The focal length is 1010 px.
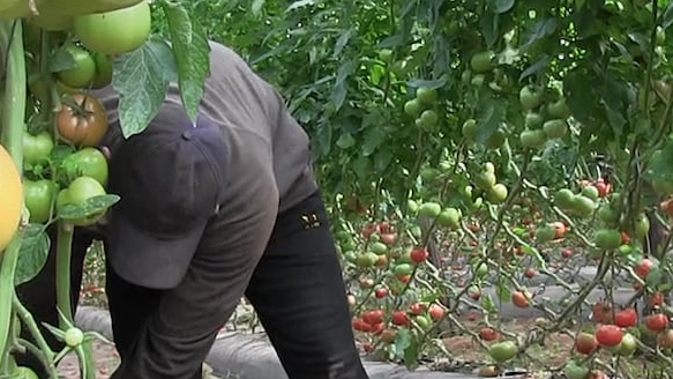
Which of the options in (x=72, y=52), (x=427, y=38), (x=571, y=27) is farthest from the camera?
(x=427, y=38)

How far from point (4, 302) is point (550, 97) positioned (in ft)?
7.52

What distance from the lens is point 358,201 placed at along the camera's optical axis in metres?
4.84

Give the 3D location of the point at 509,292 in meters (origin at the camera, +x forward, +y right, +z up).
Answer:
(4.65, 0.80, -0.48)

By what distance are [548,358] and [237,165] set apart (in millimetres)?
3187

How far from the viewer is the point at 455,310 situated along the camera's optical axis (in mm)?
5182

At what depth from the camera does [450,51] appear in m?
3.07

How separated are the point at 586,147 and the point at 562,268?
4.36m

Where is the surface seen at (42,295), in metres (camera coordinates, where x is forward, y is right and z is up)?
(2.21, -0.64, -0.23)

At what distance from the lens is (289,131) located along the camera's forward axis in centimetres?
244

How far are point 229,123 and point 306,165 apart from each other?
430 millimetres

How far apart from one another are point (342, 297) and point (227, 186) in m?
0.59

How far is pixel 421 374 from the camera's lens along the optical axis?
14.8 feet

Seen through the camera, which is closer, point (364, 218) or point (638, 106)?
point (638, 106)

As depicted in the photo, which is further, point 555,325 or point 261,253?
point 555,325

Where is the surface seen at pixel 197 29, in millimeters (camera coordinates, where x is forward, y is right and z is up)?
(1033, -141, 163)

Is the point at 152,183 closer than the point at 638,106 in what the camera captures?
Yes

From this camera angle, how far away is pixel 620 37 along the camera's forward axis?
2740 mm

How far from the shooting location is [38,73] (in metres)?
1.01

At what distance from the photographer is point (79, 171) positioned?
3.82 ft

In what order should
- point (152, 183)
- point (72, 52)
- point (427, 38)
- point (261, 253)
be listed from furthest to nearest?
point (427, 38), point (261, 253), point (152, 183), point (72, 52)

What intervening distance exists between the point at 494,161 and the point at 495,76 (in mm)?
1435

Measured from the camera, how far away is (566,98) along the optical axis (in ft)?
8.96
